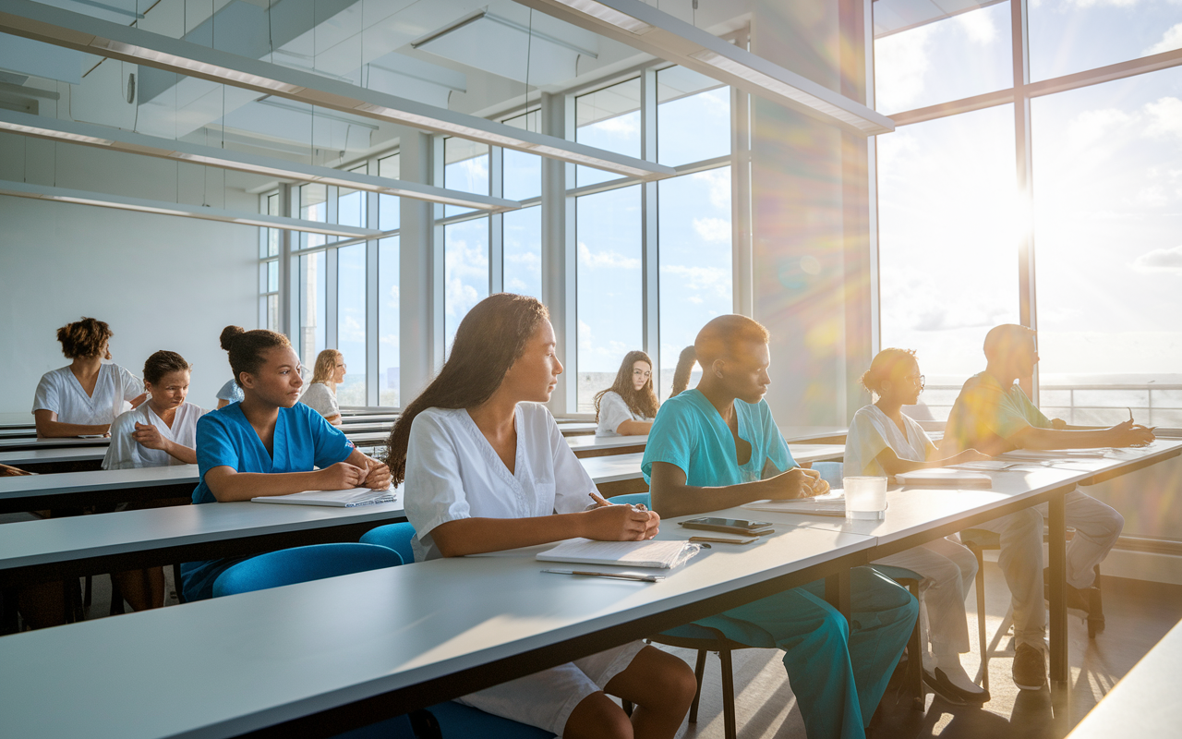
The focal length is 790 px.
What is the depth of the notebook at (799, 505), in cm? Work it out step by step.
Opposite edges: (740, 506), (845, 506)
Real size across the line of sight ≈ 26.3 cm
Size in pixels = 845 − 740 = 105 px
Distance from the camera = focal length × real size ÷ size in pixels = 790 × 26.3 ÷ 105 = 197.9 cm
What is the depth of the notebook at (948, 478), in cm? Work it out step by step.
Opposite edges: (895, 475), (991, 478)
Real size across the line of sight ≈ 29.1 cm
Size in pixels = √((991 − 895)² + (478 − 475)²) = 96 px
Distance from the camera = focal length × real size ÷ size in pixels = 790 × 29.1 ÷ 96 = 239.5 cm
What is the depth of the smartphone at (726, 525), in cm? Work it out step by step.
Opposite edges: (682, 521), (773, 531)
Real size across the line of sight ≈ 19.0 cm
Size in pixels = √((773 − 682)² + (531 − 521)²) = 92 px
Distance from the camera = focal length × real size ÷ size in pixels = 790 × 19.0 ÷ 92 = 163.2 cm
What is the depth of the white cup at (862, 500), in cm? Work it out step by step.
Opposite edges: (844, 498), (886, 498)
Real size across the line of sight ≈ 9.1 cm
Size in pixels = 886 − 844 = 42 px
Distance from the camera = focal length × real size ÷ size in pixels = 790 × 9.1 ÷ 42 = 171.2 cm
